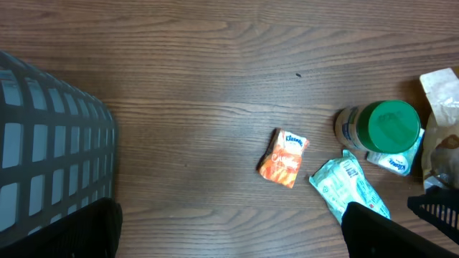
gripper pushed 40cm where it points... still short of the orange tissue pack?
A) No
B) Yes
A
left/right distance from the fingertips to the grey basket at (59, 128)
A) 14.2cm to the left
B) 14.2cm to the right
A
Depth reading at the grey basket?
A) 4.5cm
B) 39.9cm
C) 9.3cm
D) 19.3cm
D
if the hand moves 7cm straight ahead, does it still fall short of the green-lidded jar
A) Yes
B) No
A
